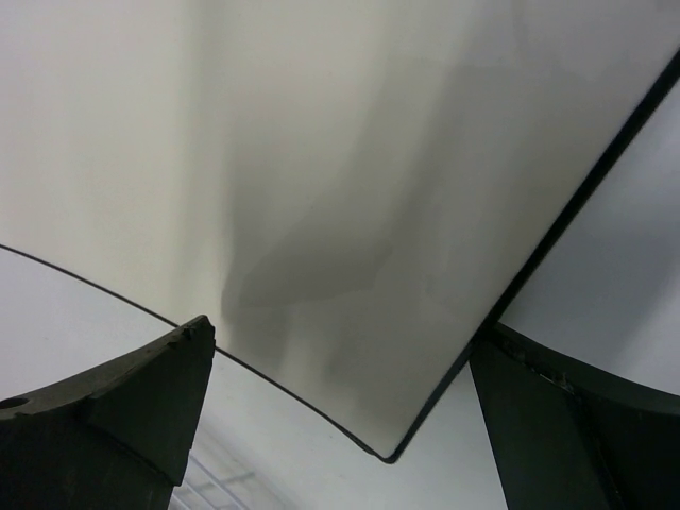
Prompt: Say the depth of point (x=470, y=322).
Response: approximately 0.133 meters

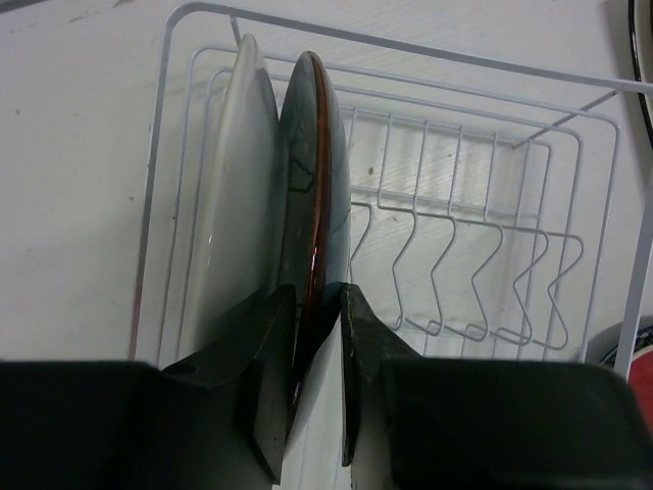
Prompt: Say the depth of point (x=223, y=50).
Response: approximately 0.315 meters

